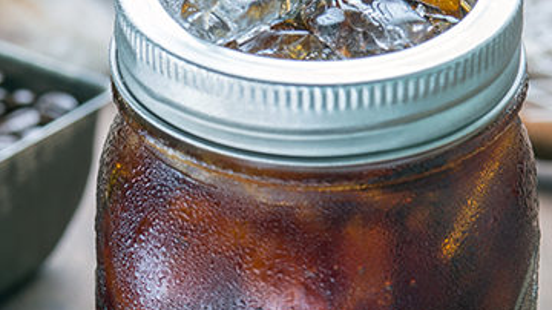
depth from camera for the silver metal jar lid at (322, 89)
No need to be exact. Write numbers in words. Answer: Thirty-five centimetres.
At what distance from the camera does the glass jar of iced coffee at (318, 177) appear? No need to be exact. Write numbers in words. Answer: Thirty-five centimetres.
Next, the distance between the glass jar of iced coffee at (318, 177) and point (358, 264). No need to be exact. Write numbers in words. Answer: Two centimetres.
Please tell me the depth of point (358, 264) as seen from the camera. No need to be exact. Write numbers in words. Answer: Thirty-six centimetres.
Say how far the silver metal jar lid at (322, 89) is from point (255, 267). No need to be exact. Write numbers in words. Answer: Four centimetres.
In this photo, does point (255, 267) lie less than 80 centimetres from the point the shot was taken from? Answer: Yep.
